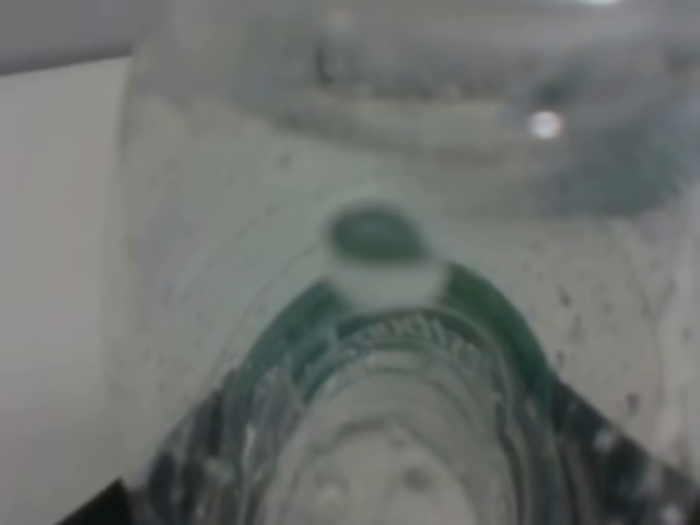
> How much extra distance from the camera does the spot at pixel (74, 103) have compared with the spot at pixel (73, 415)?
0.129 meters
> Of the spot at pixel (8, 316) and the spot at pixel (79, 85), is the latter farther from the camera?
yes
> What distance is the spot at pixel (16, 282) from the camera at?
0.265 meters
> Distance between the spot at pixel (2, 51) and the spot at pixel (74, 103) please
0.089 meters
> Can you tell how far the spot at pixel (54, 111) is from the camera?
0.346 meters
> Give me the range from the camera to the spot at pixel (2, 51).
0.397 meters
